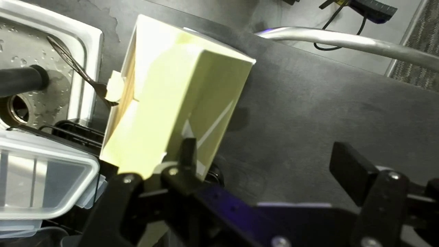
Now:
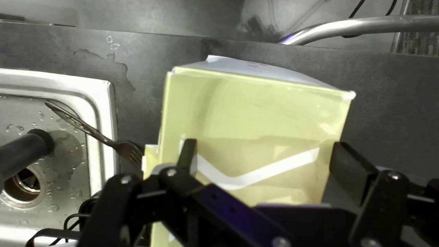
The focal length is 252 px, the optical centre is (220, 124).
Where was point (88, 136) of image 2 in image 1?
[75, 72]
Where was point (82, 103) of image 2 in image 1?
[76, 43]
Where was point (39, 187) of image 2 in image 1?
[27, 119]
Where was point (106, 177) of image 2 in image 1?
[82, 110]
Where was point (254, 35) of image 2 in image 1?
hidden
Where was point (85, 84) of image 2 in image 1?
[82, 28]
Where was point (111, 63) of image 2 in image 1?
[105, 15]
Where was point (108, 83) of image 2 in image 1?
[100, 31]
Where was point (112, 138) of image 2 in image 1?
[94, 78]
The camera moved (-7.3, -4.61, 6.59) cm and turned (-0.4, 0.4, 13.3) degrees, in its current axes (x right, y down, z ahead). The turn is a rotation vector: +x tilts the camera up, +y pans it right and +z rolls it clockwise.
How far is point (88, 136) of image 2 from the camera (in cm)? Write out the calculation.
Same point in image 1: (75, 72)
Lens distortion: small
With the camera's turn undone = (75, 72) rotated by (0.4, -0.4, -13.3) degrees = (64, 105)
Parallax in y = 105 - 136 = -31 px
Pixels from centre = 105 - 124 = -19 px
Depth = (focal length * move down - pixels from centre * move ahead) / parallax = (252 * (-4.61) - (-19) * 6.59) / (-31) = (-1161.72 - (-125.21)) / (-31) = -1036.51 / (-31) = 33.4 cm
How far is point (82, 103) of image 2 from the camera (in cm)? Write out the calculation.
Same point in image 1: (76, 43)
Lens distortion: small
With the camera's turn undone = (76, 43) rotated by (0.4, -0.4, -13.3) degrees = (58, 76)
Parallax in y = 76 - 103 = -27 px
Pixels from centre = 76 - 124 = -48 px
Depth = (focal length * move down - pixels from centre * move ahead) / parallax = (252 * (-4.61) - (-48) * 6.59) / (-27) = (-1161.72 - (-316.32)) / (-27) = -845.4 / (-27) = 31.3 cm
